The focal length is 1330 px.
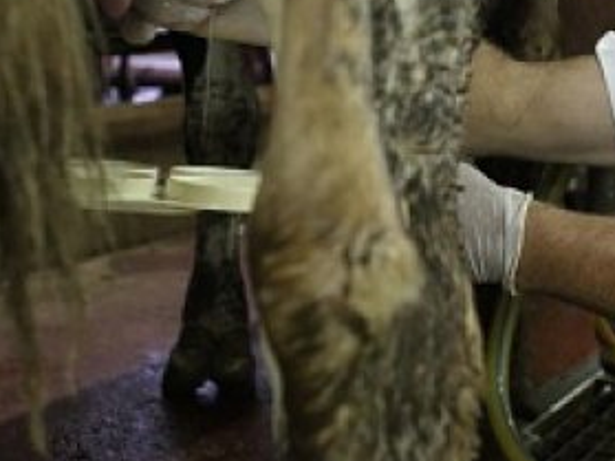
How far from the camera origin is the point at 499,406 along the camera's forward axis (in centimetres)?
221

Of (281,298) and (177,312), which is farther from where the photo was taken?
(177,312)

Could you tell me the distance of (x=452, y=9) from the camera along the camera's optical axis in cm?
124

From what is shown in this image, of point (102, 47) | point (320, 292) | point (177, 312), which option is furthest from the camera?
point (177, 312)

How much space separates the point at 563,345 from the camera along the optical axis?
3.81 m

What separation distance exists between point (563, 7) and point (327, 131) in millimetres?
1904

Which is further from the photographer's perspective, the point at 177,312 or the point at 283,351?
the point at 177,312

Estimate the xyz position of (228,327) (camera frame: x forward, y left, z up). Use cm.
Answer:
(314, 19, -23)

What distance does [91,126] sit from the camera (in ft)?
4.08

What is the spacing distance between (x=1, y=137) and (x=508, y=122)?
948 mm

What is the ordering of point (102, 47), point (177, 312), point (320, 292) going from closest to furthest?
point (320, 292) < point (102, 47) < point (177, 312)

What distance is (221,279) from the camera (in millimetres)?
3131

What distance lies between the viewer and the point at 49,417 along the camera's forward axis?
3070 mm

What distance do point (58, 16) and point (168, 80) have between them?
608 centimetres

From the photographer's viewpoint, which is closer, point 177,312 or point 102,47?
point 102,47

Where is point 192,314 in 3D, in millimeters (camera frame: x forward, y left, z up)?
(3155, 269, -195)

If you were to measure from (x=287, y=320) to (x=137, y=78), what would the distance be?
242 inches

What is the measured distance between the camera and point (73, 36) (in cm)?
121

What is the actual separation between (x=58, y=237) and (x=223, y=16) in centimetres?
61

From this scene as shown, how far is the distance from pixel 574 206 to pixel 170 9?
2361 millimetres

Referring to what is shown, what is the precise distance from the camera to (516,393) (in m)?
3.02

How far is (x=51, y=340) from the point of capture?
3.59m

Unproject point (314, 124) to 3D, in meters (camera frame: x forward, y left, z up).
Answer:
(1.14, -0.01, 0.09)
